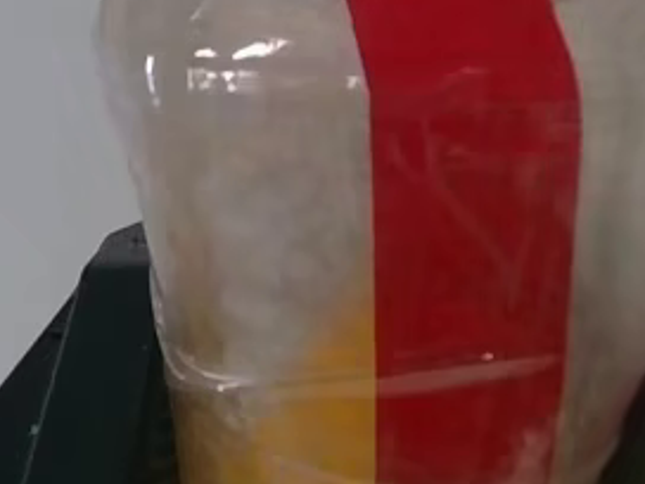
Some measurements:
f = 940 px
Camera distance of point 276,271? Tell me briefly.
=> Looking through the camera, point 276,271 is about 6.2 cm away.
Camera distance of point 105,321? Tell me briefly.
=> Looking through the camera, point 105,321 is about 6.9 cm away.
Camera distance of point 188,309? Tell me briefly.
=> Looking through the camera, point 188,309 is about 6.6 cm away.
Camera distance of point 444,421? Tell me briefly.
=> Looking through the camera, point 444,421 is about 6.4 cm away.
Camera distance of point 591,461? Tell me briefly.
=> Looking through the camera, point 591,461 is about 7.1 cm away.
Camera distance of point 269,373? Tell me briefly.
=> Looking through the camera, point 269,373 is about 6.6 cm away.
